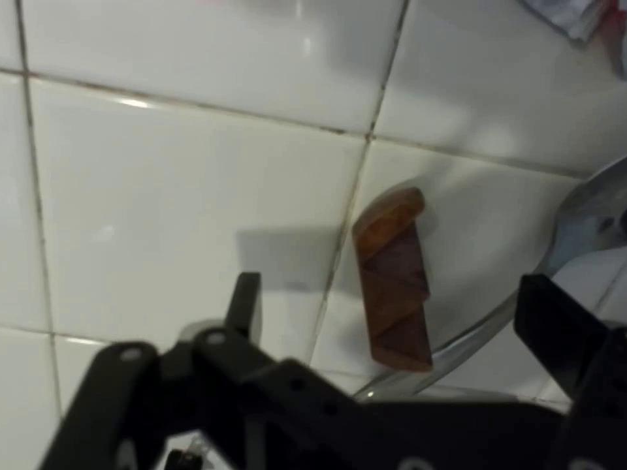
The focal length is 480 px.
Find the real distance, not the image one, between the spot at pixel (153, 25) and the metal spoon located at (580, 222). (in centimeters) 15.1 centimeters
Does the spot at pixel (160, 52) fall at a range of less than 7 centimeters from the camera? no
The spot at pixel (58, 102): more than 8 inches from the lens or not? no
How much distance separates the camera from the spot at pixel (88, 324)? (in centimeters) 20.2 centimeters
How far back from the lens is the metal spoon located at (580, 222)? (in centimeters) 16.3 centimeters
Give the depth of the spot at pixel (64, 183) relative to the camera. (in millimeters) 169 millimeters
